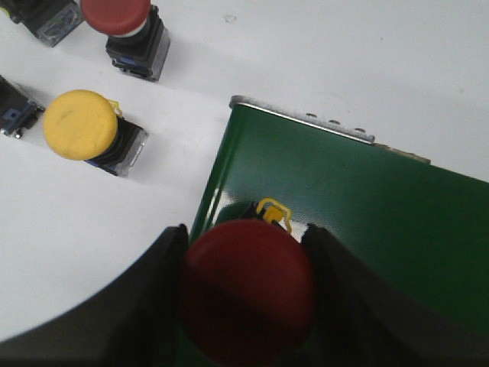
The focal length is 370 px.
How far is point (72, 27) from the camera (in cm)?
28.2
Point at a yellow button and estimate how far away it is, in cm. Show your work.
Position in the image: (80, 118)
Edge pixels: (43, 125), (117, 125)
Size in the image = 117 − 43 = 74 px
Real size ≈ 3.7 cm
Distance = focal length × real size / size in the image = 370 × 3.7 / 74 = 18.5 cm
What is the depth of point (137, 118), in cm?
27.5
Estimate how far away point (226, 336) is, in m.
0.10
